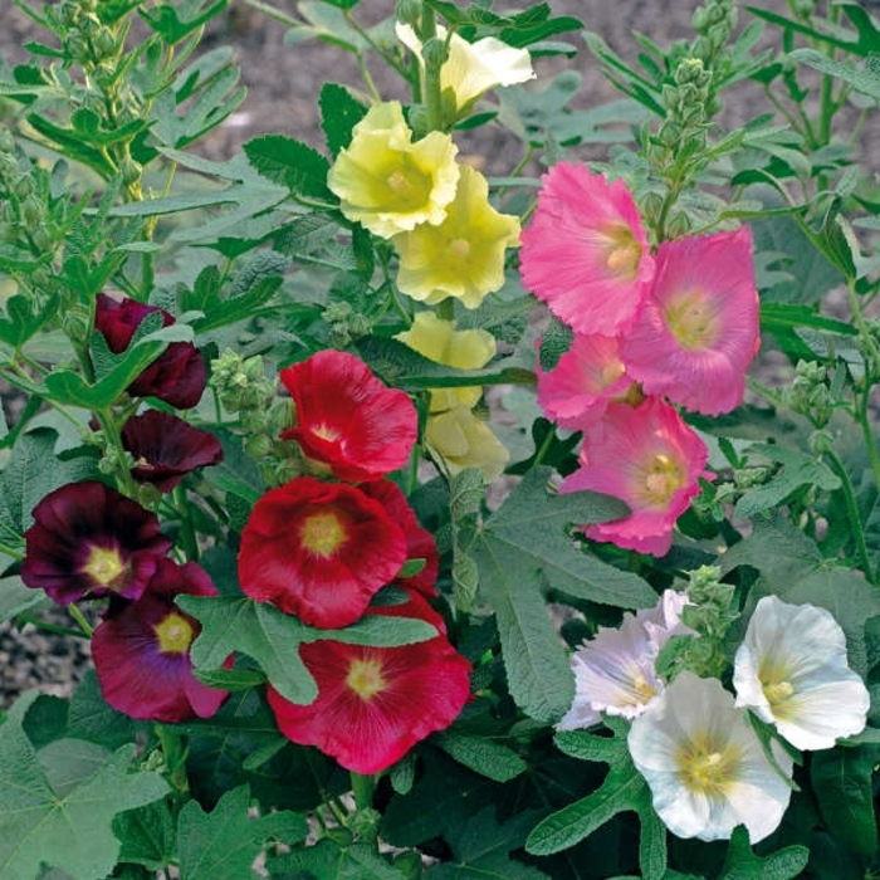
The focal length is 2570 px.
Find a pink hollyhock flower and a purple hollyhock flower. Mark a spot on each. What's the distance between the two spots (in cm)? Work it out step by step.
Pink hollyhock flower: pixel (377, 695), depth ~ 134.2 cm
Purple hollyhock flower: pixel (156, 650), depth ~ 135.4 cm
Offset across the image ~ 11.9 cm
Depth offset = 135.4 - 134.2 = 1.2 cm
Distance = sqrt(offset across the image**2 + depth offset**2) = sqrt(11.9**2 + 1.2**2) = 12.0 cm
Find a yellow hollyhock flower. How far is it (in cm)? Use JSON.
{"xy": [458, 248], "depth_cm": 136.3}
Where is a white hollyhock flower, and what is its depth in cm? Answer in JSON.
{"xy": [707, 763], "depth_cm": 131.4}
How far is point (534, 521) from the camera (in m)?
1.373
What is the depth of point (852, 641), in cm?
134.2
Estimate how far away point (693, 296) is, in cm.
134.0
